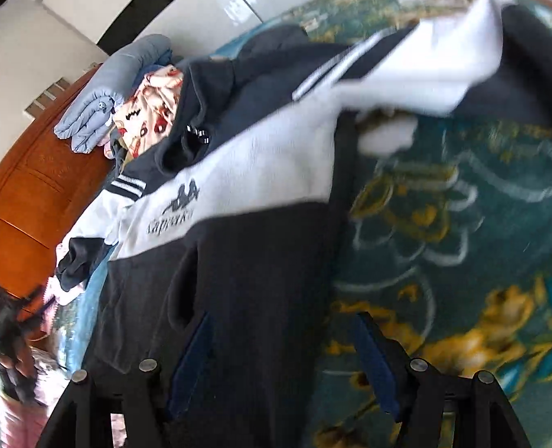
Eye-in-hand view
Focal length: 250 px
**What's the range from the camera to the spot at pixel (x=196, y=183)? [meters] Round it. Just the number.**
0.29

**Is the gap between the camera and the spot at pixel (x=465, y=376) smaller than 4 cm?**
No.

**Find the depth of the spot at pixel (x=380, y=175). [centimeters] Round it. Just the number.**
15

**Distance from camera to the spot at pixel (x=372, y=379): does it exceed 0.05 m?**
Yes.

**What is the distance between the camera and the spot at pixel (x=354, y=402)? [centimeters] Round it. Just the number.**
9

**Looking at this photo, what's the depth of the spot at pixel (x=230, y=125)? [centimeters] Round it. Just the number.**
29

